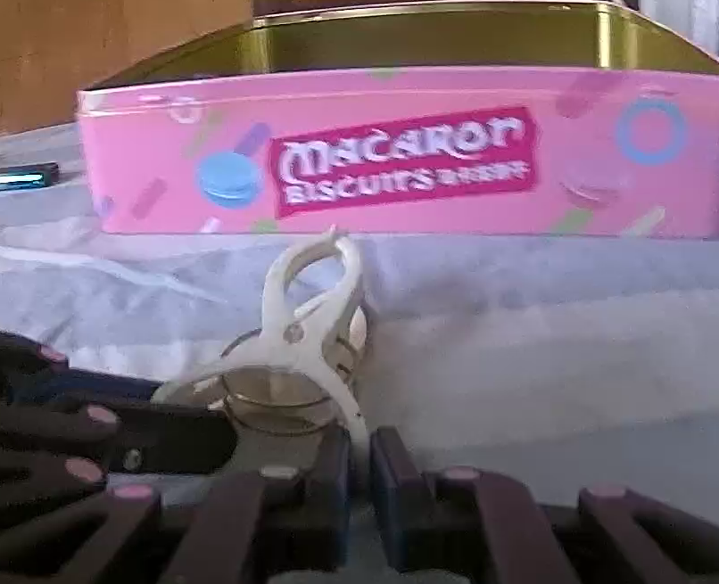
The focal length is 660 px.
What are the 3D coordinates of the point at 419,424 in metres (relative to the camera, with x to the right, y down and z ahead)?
(0.016, 0.035, 0.171)

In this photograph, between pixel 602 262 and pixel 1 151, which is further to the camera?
pixel 1 151

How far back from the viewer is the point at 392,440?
0.123 metres

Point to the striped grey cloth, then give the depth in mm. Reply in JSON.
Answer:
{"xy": [664, 353], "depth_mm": 187}

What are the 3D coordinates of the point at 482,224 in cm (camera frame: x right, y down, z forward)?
(4.9, -2.7, 26.1)

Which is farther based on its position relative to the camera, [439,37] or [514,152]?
[439,37]

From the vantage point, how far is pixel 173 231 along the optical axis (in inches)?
11.24

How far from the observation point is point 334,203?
0.875ft

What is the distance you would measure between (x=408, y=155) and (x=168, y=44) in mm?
396

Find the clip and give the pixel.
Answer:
(311, 313)

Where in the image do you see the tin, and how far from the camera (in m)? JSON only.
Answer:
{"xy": [414, 161], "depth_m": 0.252}

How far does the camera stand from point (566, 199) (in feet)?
0.819

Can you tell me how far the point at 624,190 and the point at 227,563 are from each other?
222 millimetres

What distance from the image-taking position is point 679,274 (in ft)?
0.737

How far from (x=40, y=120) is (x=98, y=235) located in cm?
36.4

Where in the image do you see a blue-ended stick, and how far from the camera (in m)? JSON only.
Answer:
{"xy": [8, 179], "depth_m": 0.371}

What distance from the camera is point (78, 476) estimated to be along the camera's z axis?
99 mm

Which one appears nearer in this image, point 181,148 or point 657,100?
point 657,100

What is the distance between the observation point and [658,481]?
0.147 m

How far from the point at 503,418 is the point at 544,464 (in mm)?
19

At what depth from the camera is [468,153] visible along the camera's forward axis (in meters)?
0.247
